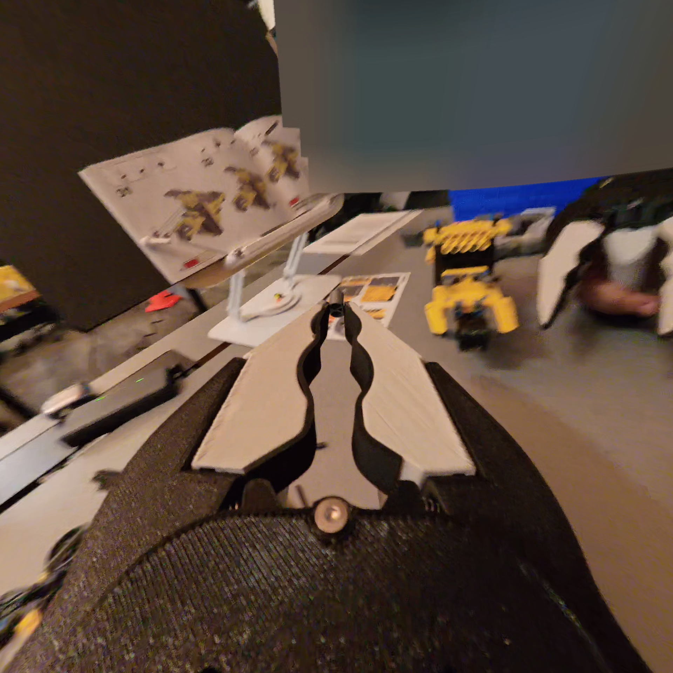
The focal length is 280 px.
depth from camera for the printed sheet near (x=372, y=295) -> 466 mm
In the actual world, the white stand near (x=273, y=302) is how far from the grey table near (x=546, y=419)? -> 422 mm
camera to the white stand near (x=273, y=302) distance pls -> 513 mm
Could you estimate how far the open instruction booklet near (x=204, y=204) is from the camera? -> 325 mm
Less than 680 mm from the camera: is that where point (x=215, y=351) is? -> yep
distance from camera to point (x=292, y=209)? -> 401 mm
